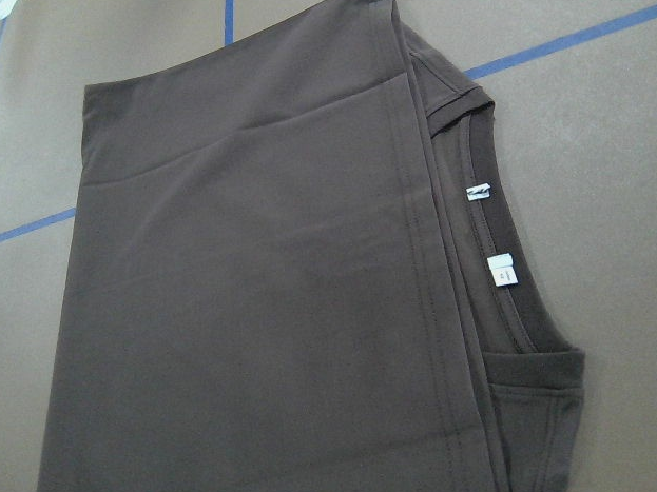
Measure pixel (105,50) to pixel (611,361), straight line. In centimeters, please.

Straight line: 58.7 cm.

Less than 90 cm from the camera: is that where pixel (194,207) is?

yes

Do you think pixel (358,346) or pixel (211,214) is closer to the camera?

Looks like pixel (358,346).

Compute the depth of pixel (105,50) in camera coordinates. In centimeters, please.

Close to 56.5 cm.

